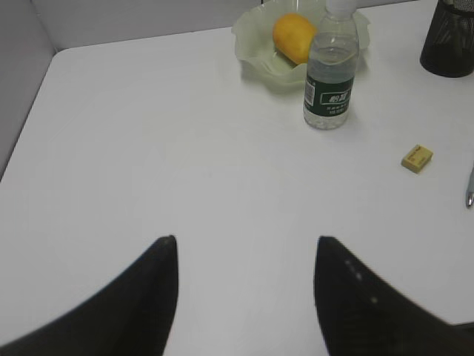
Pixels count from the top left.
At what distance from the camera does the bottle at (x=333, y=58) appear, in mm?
413 mm
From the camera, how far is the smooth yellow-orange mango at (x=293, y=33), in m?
0.559 m
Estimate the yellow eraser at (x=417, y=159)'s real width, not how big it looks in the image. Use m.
0.022 m
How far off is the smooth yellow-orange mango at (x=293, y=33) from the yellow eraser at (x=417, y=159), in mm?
265 mm
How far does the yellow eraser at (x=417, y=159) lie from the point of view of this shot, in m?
0.429 m
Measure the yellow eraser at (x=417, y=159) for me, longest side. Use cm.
3.4 cm
